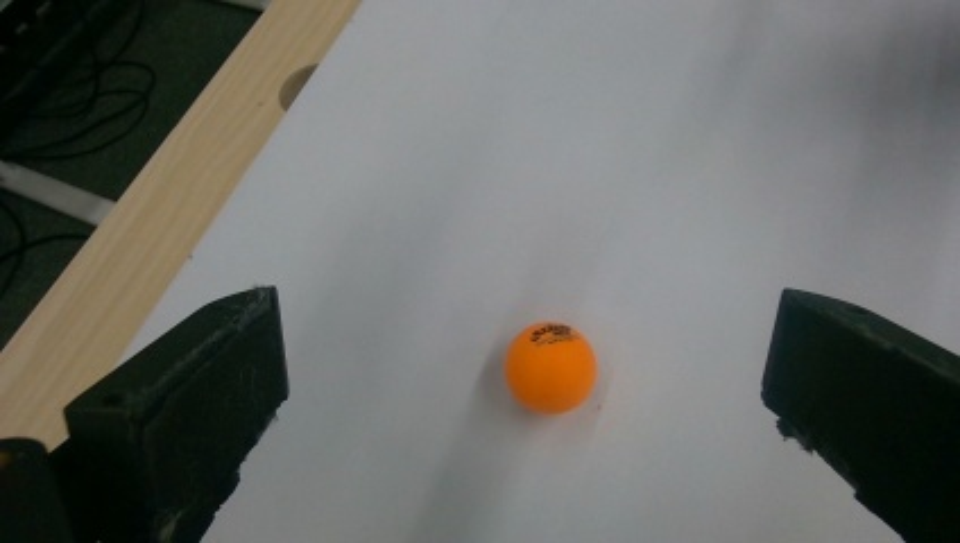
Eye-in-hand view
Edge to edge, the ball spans 1.6 in.
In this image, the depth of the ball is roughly 8.1 in.
